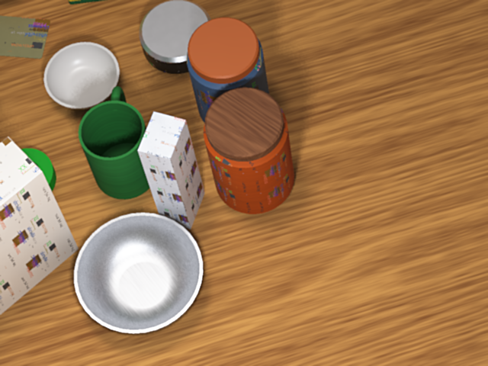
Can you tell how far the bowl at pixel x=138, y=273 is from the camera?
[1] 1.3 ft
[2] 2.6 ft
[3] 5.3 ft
3
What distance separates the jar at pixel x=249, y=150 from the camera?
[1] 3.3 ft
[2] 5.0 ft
2
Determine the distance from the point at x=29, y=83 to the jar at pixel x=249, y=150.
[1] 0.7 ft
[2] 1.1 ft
2
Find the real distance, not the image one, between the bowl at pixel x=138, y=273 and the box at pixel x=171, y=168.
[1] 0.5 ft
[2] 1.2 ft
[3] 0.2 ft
1
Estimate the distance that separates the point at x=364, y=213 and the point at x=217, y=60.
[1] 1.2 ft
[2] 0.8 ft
2
